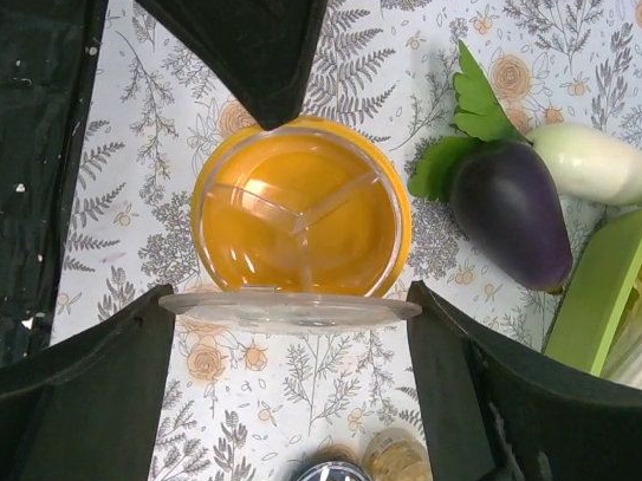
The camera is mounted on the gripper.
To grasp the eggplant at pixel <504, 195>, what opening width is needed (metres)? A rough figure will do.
0.07 metres
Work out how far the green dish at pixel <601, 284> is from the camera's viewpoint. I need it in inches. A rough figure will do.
14 inches
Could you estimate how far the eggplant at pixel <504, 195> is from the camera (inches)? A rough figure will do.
13 inches
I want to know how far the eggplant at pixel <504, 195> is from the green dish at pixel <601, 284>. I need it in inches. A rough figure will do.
5 inches
